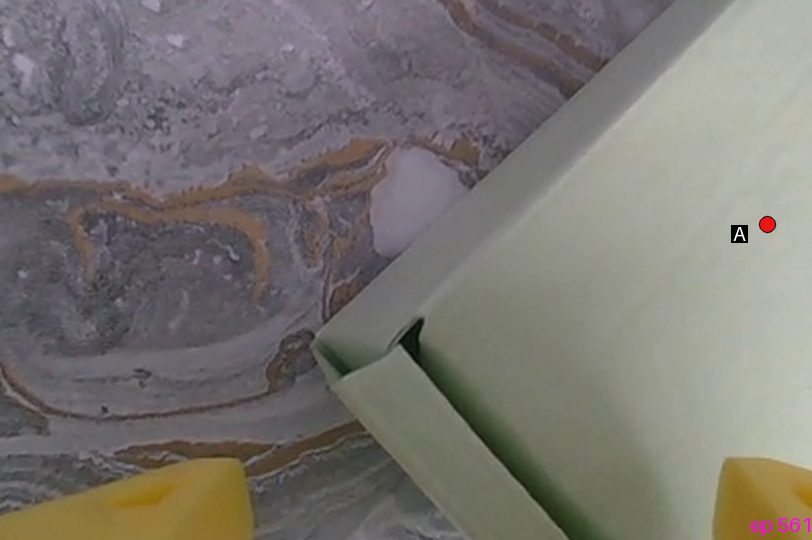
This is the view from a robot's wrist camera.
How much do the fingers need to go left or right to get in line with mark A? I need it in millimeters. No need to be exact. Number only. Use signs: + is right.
40
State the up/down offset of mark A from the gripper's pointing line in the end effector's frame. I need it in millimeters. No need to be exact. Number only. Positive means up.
20
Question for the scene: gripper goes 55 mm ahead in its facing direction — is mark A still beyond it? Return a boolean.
False
